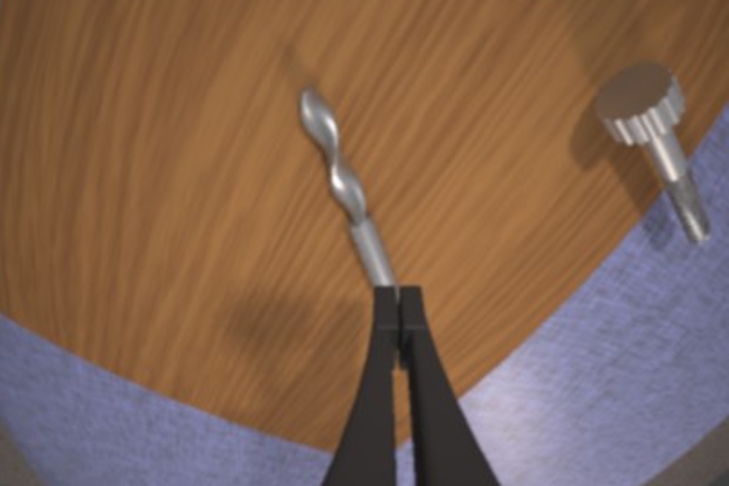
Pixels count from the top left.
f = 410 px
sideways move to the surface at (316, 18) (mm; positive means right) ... -29
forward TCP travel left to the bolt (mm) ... 33
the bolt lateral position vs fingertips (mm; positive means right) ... 92
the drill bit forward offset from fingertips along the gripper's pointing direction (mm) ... 56
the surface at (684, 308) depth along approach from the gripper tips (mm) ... 68
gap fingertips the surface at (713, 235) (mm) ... 224
